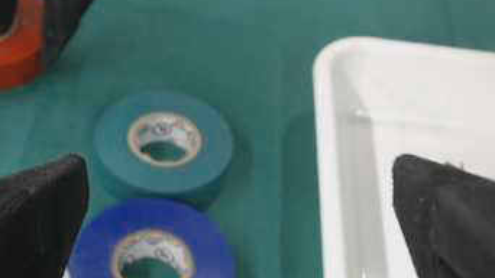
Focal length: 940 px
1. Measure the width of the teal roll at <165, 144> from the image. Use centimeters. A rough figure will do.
7 centimeters
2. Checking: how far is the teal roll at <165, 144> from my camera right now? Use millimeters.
487 millimeters
